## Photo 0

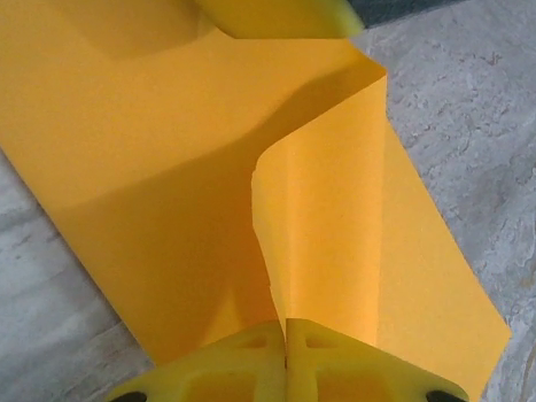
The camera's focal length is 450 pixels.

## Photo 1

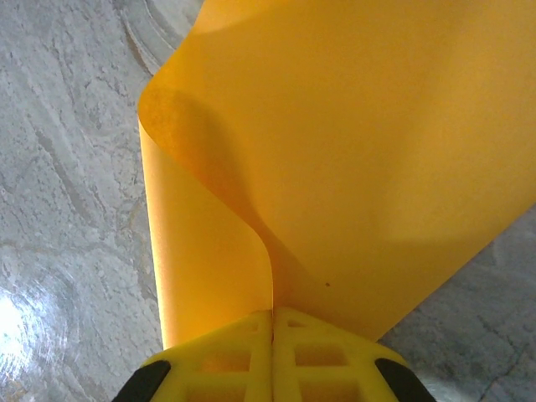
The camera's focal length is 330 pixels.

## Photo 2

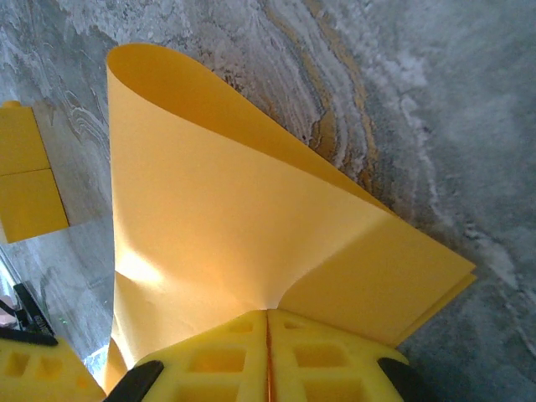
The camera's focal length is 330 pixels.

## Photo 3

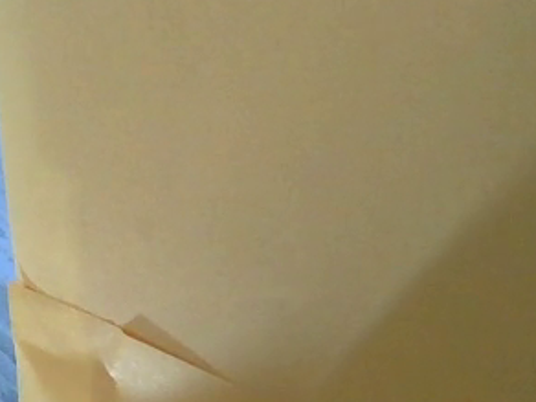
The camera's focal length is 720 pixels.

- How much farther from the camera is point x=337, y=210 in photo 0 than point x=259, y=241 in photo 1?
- 25 millimetres
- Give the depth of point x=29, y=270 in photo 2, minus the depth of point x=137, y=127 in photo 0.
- 264 millimetres
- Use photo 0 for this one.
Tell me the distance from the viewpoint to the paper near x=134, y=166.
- 94 millimetres
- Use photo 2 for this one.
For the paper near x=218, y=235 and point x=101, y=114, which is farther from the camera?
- point x=101, y=114
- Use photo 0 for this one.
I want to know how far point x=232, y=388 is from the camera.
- 73 millimetres
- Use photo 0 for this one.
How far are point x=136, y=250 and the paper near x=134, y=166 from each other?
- 17 millimetres
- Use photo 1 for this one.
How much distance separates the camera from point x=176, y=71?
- 100 millimetres
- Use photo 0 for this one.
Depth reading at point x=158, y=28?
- 101 millimetres
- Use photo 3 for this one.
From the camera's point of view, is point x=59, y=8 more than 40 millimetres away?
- yes
